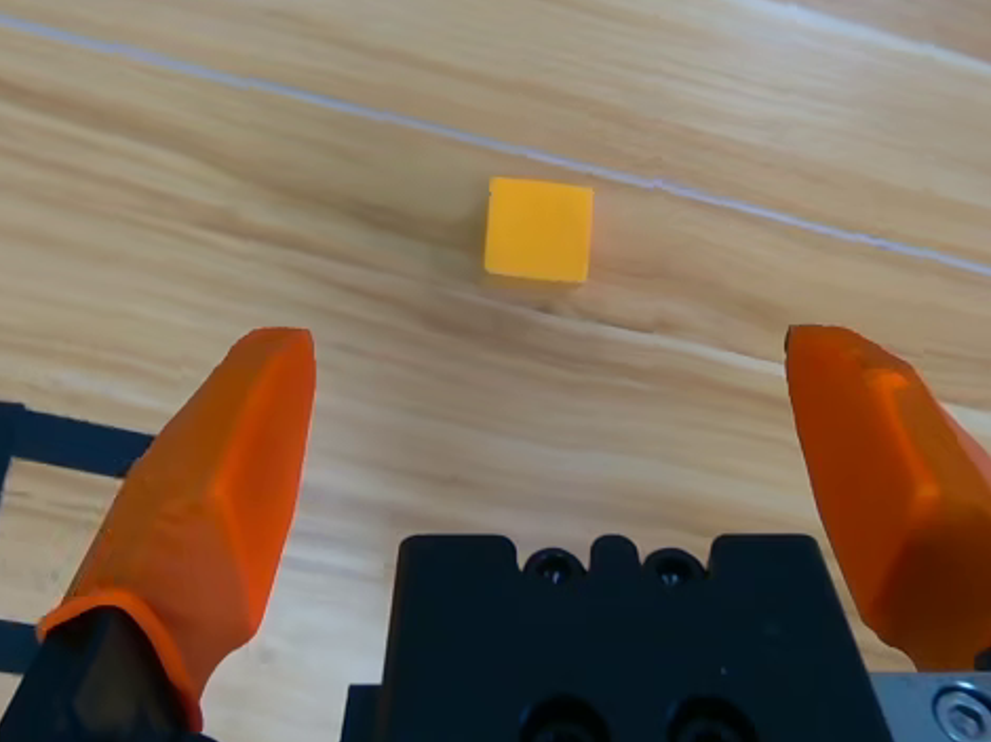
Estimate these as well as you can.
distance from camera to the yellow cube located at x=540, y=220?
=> 0.324 meters
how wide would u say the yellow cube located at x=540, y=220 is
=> 0.040 meters
